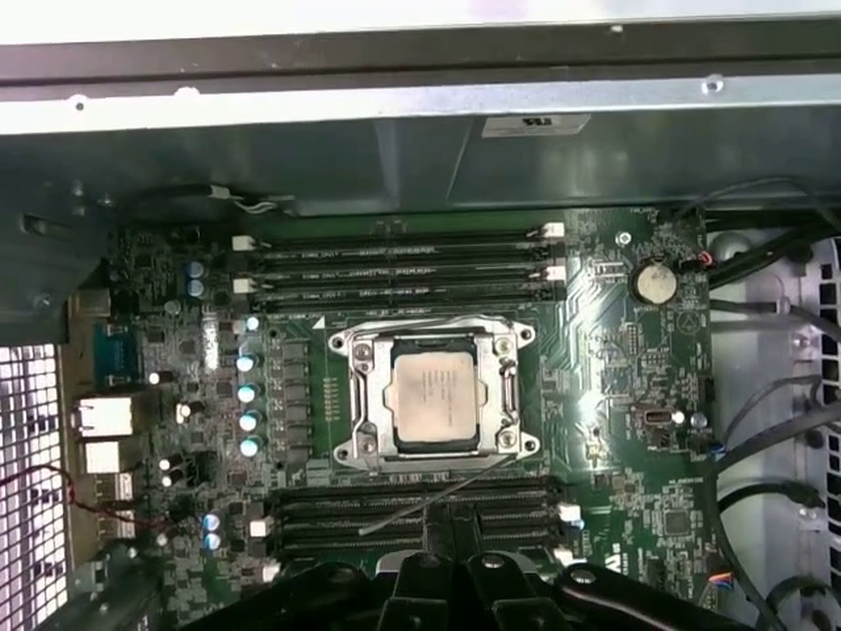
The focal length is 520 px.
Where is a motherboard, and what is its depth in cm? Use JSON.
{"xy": [343, 368], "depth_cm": 26.3}
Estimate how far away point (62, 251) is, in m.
0.189
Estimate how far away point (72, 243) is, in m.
0.194
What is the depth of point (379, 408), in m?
0.257
